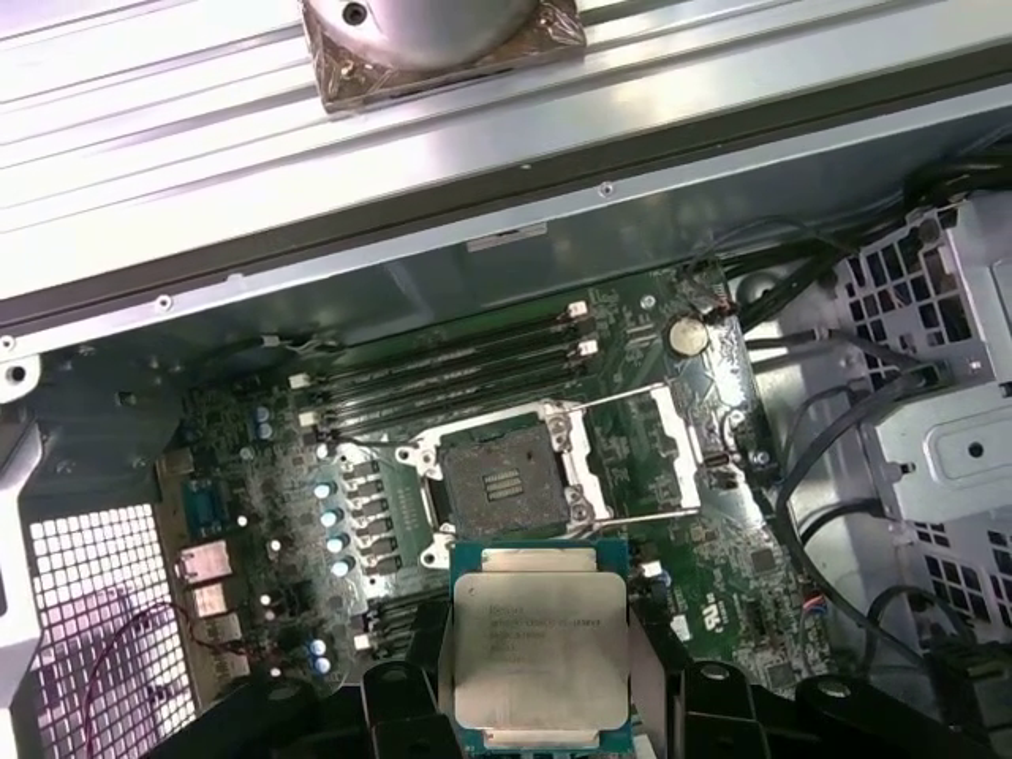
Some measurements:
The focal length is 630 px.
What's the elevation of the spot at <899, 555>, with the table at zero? ~29 millimetres
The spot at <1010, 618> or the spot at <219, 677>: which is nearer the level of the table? the spot at <219, 677>
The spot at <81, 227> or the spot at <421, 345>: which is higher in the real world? the spot at <421, 345>
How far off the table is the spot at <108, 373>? ~126 millimetres
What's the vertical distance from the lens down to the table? ~368 millimetres
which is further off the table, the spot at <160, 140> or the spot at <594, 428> the spot at <594, 428>
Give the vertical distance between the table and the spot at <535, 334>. ~35 millimetres
